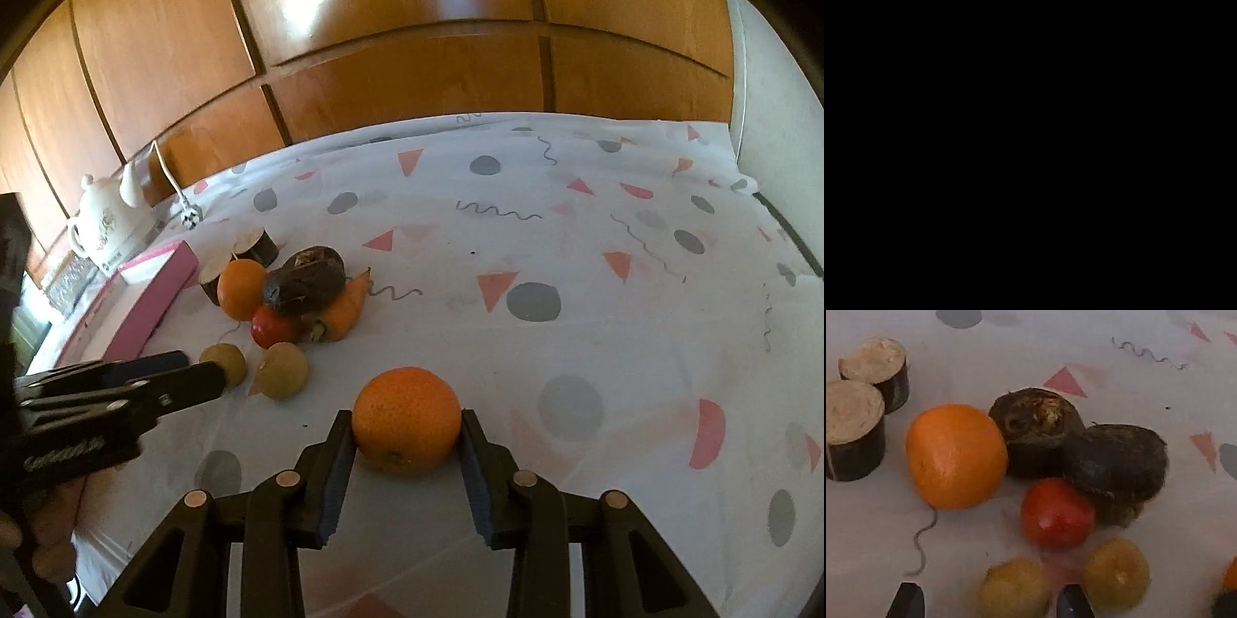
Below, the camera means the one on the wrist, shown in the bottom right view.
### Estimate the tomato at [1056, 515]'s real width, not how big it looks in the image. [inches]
1.1 in.

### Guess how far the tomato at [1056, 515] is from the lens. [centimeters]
13.9 cm.

